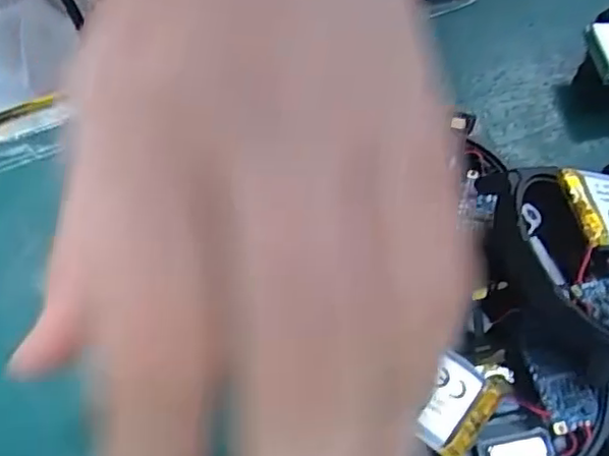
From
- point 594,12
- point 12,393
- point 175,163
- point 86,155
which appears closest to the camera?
point 175,163

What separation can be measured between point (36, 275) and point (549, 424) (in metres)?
0.142

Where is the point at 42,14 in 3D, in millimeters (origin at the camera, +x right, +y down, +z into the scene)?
(-142, -115, 360)

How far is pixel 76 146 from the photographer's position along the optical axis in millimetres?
136

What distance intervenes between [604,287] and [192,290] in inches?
4.16

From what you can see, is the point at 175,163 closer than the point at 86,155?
Yes

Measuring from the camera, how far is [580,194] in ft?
0.516

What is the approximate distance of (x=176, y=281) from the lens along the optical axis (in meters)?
0.089

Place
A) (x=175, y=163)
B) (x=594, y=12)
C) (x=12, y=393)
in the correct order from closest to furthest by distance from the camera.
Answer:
(x=175, y=163) < (x=12, y=393) < (x=594, y=12)

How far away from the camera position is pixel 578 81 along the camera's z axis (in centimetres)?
20.6

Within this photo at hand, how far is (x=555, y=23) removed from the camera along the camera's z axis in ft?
0.714

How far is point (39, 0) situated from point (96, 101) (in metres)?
0.276

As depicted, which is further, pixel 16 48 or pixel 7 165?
pixel 16 48

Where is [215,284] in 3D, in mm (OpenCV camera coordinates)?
(-12, 8, 87)

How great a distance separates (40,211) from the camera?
191 millimetres

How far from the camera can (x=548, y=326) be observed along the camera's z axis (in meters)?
0.140

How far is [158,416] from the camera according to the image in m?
0.089

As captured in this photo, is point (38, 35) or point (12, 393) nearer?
point (12, 393)

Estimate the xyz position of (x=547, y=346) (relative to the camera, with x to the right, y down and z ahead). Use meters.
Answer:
(0.055, 0.027, 0.145)

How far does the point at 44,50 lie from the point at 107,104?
0.258 meters

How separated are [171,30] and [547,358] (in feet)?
0.354

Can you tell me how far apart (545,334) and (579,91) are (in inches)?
3.81

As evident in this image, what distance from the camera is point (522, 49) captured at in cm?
21.9
